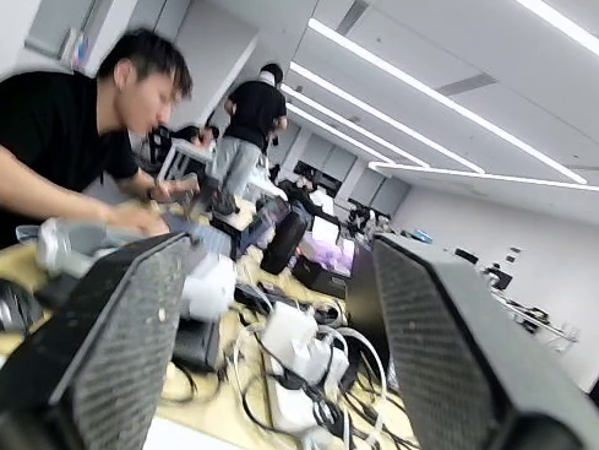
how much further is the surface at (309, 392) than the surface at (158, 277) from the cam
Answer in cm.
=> 44.8 centimetres.
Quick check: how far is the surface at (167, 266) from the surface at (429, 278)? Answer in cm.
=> 5.7 centimetres.
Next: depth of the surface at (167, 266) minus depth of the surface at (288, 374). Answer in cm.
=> -45.7 centimetres.
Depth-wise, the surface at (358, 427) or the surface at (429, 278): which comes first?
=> The surface at (429, 278).
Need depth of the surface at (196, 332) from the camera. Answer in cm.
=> 54.6 centimetres.
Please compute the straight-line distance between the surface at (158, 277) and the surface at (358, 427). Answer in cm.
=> 60.4 centimetres.
